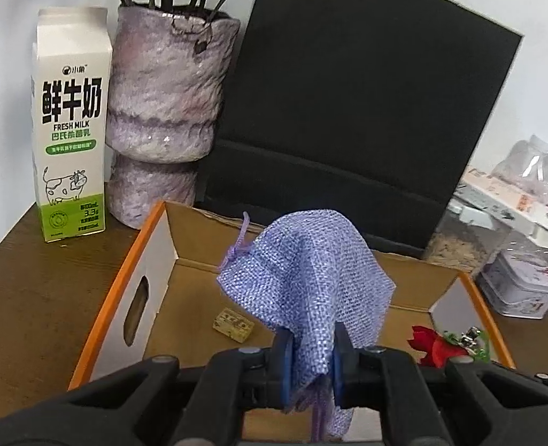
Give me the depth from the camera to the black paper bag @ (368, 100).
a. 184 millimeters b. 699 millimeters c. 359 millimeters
c
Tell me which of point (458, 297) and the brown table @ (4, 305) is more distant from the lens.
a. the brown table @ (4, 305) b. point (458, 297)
b
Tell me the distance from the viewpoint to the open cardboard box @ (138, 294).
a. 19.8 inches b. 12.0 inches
b
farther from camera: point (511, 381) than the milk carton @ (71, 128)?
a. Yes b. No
b
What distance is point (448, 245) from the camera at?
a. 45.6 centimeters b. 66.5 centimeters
a
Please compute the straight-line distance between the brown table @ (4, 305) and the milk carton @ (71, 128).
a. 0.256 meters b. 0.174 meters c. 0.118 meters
b
